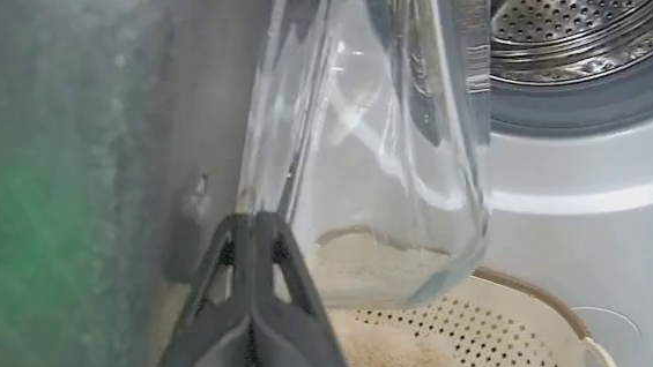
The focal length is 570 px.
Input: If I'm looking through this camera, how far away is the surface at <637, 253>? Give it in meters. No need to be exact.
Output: 0.60 meters
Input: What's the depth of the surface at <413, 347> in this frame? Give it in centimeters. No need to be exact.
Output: 55 centimeters
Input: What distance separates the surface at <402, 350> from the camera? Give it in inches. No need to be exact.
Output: 22 inches
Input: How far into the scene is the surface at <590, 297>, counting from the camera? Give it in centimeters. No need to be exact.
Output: 65 centimeters
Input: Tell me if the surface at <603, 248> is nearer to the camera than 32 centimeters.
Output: no
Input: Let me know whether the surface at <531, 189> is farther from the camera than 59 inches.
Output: no
